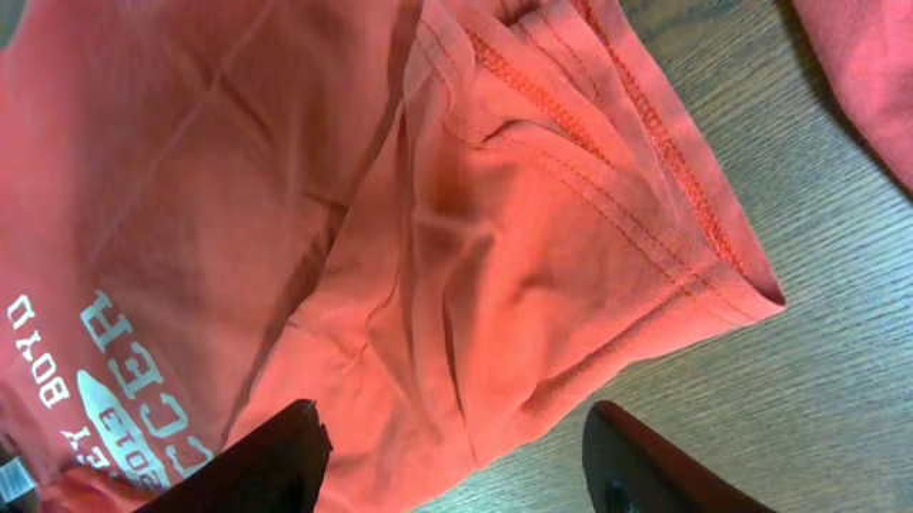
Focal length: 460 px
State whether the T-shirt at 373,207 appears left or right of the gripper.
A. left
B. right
A.
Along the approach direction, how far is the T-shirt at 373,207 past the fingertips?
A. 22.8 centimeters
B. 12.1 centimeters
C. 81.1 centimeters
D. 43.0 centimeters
B.
